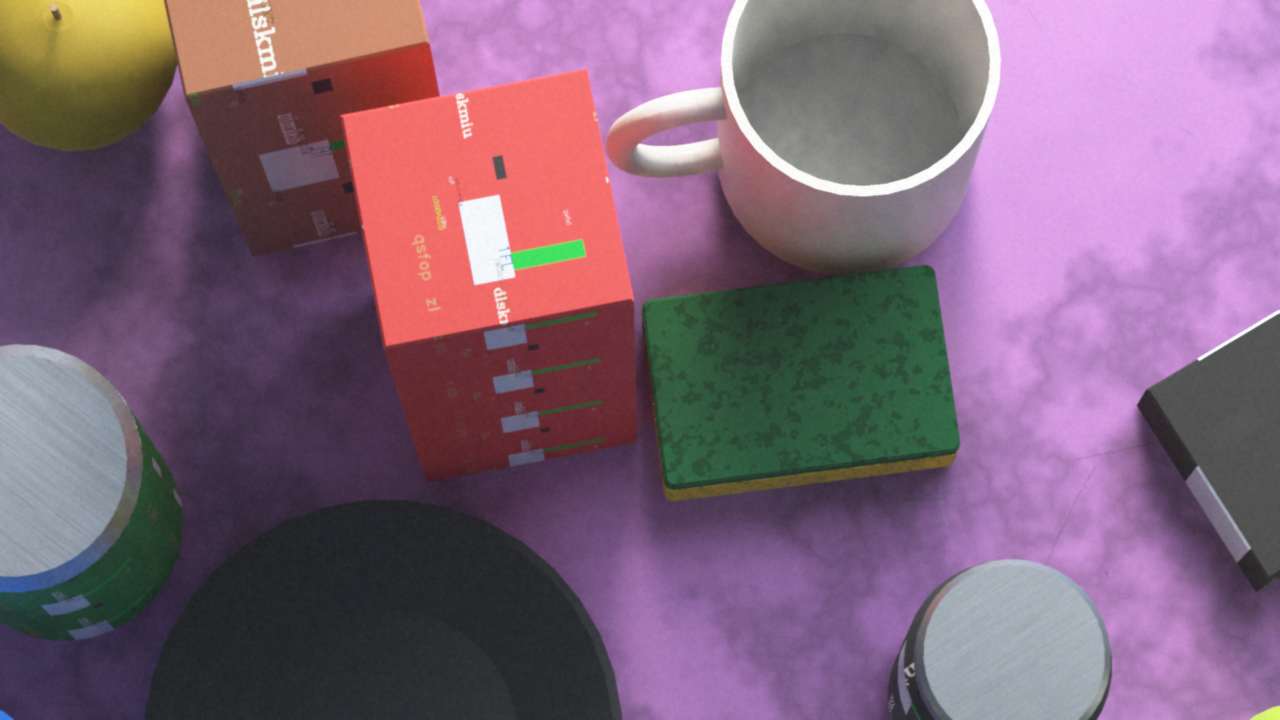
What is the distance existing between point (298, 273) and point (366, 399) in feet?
0.156

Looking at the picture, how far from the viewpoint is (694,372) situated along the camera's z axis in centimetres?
123.1

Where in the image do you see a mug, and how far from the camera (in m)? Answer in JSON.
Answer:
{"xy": [835, 125], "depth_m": 1.272}

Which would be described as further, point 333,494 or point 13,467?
point 333,494

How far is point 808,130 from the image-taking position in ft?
4.173

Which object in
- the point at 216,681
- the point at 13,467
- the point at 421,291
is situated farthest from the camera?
the point at 216,681

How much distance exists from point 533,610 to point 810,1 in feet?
0.694

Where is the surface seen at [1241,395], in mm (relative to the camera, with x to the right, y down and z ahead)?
(189, 11, 1230)

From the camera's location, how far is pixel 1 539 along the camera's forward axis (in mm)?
1137

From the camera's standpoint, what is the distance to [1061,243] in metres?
1.268

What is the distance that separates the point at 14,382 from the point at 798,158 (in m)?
0.275

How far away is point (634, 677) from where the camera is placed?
1239mm

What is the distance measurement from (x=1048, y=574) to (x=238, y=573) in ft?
0.856

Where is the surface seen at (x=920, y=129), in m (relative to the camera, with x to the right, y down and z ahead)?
(0.091, -0.075, 1.272)

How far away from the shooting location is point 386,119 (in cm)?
106.7

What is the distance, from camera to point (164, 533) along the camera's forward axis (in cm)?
120.6

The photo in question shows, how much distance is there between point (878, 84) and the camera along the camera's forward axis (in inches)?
50.21

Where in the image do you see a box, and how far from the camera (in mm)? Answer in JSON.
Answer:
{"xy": [498, 273], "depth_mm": 1058}

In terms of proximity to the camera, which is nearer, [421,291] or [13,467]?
[421,291]
